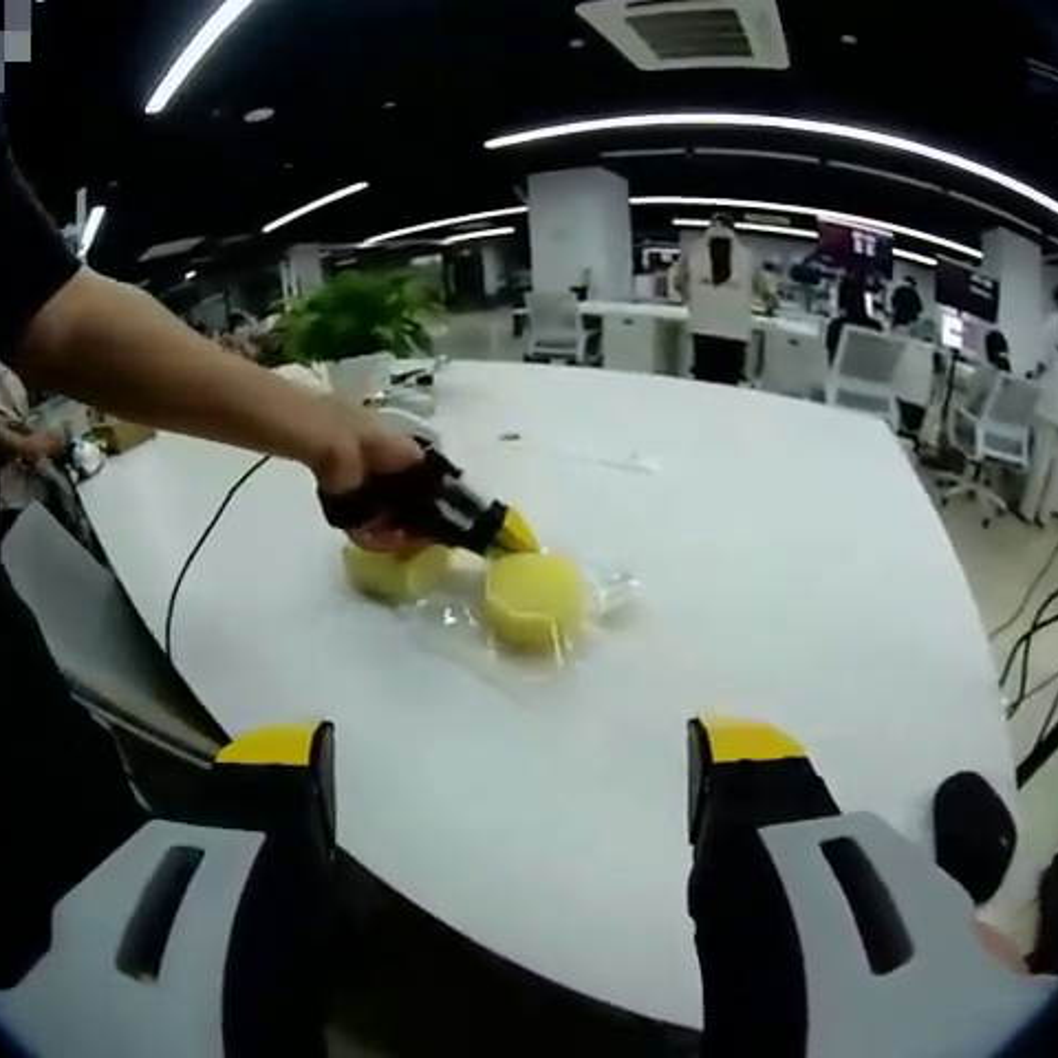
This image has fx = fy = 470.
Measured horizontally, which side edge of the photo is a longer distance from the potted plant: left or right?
right

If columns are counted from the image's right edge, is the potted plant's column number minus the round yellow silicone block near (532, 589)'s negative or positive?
positive

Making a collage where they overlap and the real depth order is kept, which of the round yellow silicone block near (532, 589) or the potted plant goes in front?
the round yellow silicone block

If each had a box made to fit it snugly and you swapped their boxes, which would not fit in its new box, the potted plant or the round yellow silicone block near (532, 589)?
the potted plant

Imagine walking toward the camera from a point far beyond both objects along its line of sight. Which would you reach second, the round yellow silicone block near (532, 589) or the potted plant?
the round yellow silicone block

